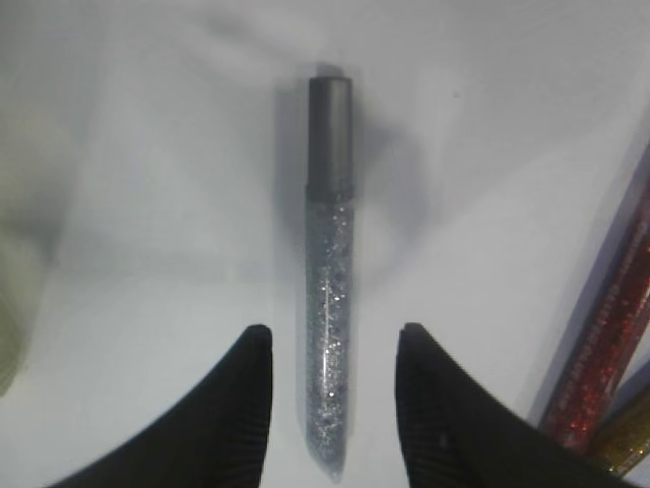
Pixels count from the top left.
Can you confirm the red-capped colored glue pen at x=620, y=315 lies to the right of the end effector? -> Yes
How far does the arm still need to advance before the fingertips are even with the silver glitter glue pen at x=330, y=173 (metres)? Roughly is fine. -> 0.03 metres
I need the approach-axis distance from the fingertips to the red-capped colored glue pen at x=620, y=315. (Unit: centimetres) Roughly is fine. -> 3 centimetres
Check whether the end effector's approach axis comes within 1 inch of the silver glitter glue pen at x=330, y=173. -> No
